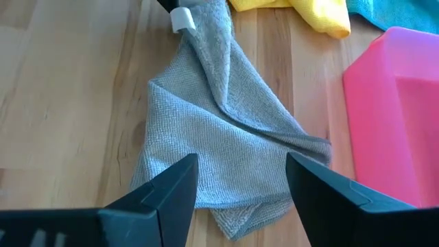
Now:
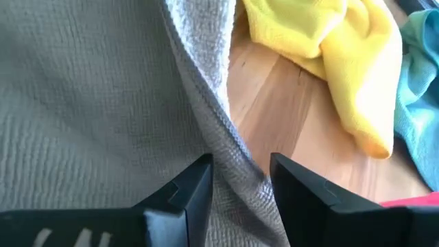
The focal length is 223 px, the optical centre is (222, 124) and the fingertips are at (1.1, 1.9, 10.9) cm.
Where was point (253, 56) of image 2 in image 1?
[243, 20]
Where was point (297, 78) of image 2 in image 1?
[274, 16]
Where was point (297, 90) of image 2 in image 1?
[278, 24]
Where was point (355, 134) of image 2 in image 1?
[324, 31]
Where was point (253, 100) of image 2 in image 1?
[256, 46]
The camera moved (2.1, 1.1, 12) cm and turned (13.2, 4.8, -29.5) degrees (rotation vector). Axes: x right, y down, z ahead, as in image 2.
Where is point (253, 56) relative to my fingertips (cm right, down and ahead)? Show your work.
In image 1: (243, 20)
Lens distortion: small
Without the rotation = (243, 20) rotated by (-13.2, -4.8, 29.5) degrees = (256, 93)
Parallax in y = 93 - 56 = 37 px
Pixels from centre = 93 - 124 = -31 px
Depth = (focal length * move down - pixels from centre * move ahead) / parallax = (223 * 1.1 - (-31) * 12) / 37 = (245.3 - (-372)) / 37 = 617.3 / 37 = 16.7 cm
Right of the camera = (x - centre x) * depth / focal length = (253 - 222) * 16.7 / 223 = 2.3 cm
Down from the camera = (y - centre y) * depth / focal length = (56 - 124) * 16.7 / 223 = -5.1 cm
From the fingertips = (right, down, depth) - fingertips = (2.3, -5.1, 16.7) - (1.1, 1.9, 10.9) = (1.2, -7.0, 5.8) cm
Between the fingers? no
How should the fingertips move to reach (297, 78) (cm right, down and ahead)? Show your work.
In image 1: (274, 16)
Lens distortion: small
Without the rotation = (274, 16) rotated by (-13.2, -4.8, 29.5) degrees = (283, 104)
Parallax in y = 104 - 78 = 26 px
Pixels from centre = 104 - 124 = -20 px
Depth = (focal length * move down - pixels from centre * move ahead) / parallax = (223 * 1.1 - (-20) * 12) / 26 = (245.3 - (-240)) / 26 = 485.3 / 26 = 18.7 cm
Right of the camera = (x - centre x) * depth / focal length = (297 - 222) * 18.7 / 223 = 6.3 cm
Down from the camera = (y - centre y) * depth / focal length = (78 - 124) * 18.7 / 223 = -3.9 cm
From the fingertips = (right, down, depth) - fingertips = (6.3, -3.9, 18.7) - (1.1, 1.9, 10.9) = (5.2, -5.8, 7.8) cm
Between the fingers? no
